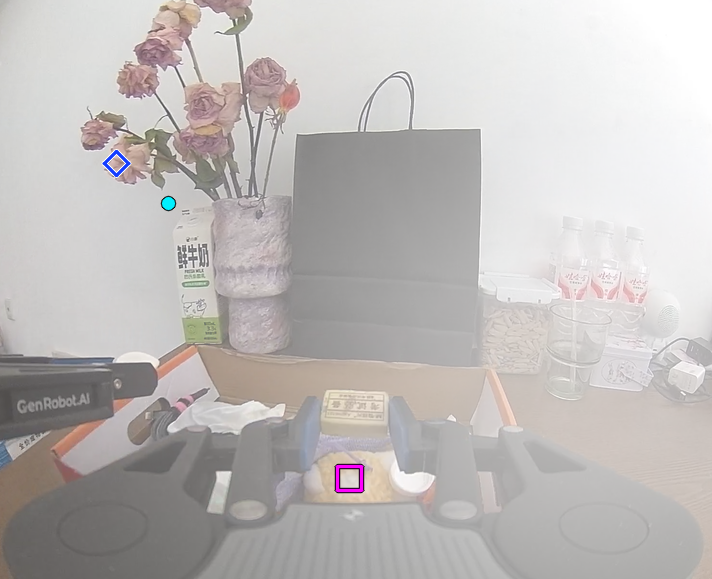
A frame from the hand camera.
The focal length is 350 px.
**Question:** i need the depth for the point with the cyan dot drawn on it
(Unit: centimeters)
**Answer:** about 64.8 cm

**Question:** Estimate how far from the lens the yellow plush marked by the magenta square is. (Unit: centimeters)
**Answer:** about 20.2 cm

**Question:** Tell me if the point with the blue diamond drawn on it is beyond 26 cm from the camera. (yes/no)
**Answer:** yes

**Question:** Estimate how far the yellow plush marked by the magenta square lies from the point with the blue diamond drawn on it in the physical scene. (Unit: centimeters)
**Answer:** about 48.0 cm

